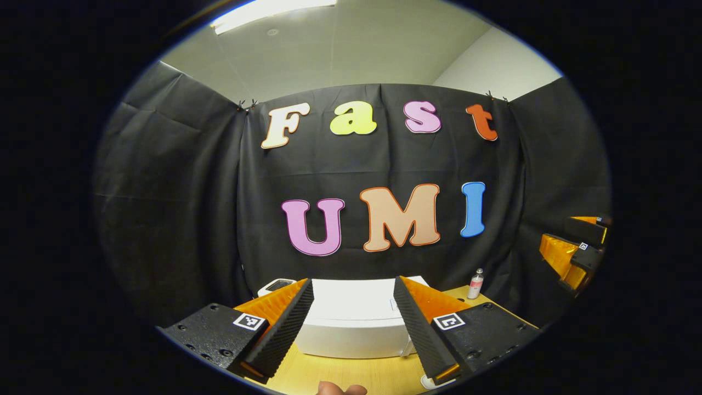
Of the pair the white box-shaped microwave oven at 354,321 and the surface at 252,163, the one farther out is the surface at 252,163.
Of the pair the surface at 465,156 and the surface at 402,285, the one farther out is the surface at 465,156.
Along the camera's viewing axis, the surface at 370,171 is 724 mm out.
